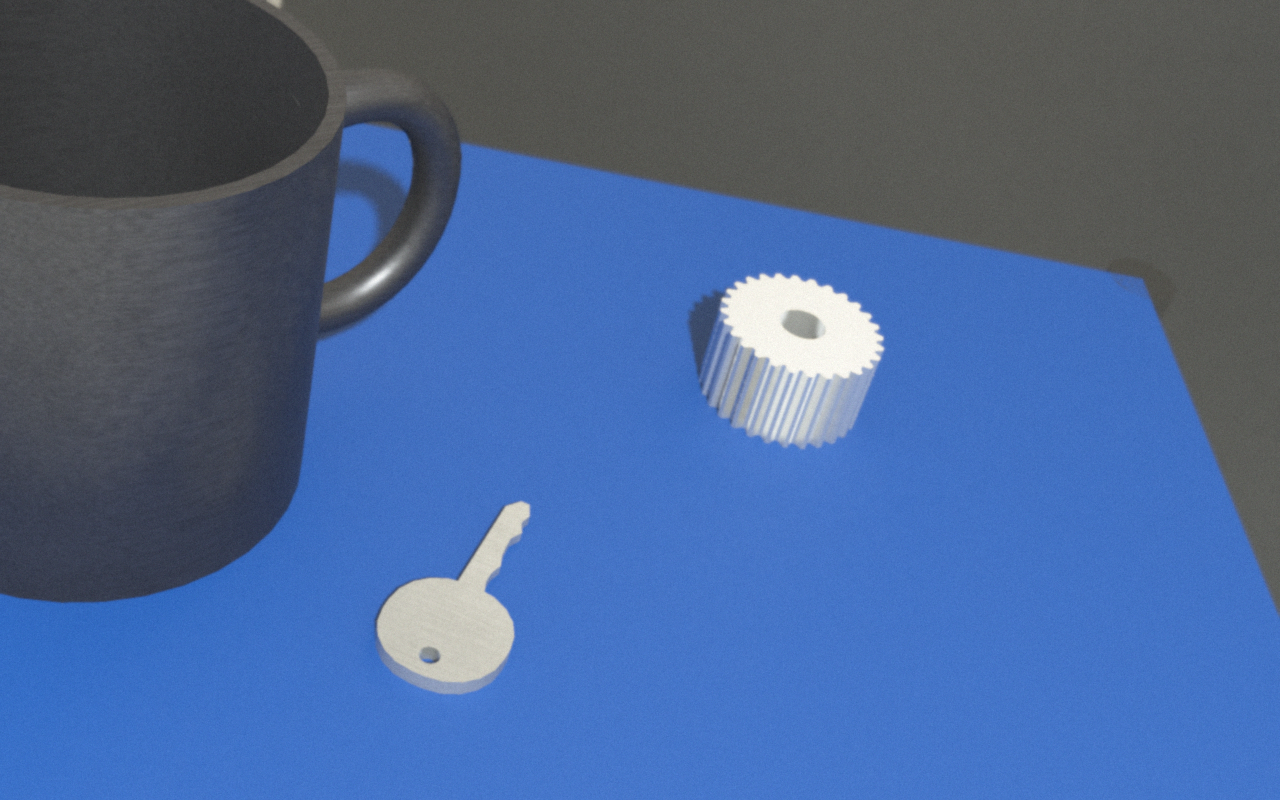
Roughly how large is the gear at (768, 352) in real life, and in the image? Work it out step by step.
Physical span ≈ 3.7 cm
Endpoints: (712, 331), (866, 391)
Apparent span = √((866 - 712)² + (391 - 331)²) = 165 px
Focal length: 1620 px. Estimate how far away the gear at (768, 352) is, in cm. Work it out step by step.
Distance = focal length · physical span / apparent span = 1620 · 3.7 / 165 = 36.3 cm
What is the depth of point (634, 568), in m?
0.324
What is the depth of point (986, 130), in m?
0.834
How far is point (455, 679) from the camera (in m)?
0.287
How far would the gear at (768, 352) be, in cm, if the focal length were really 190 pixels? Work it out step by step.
Distance = focal length · physical span / apparent span = 190 · 3.7 / 165 = 4.3 cm
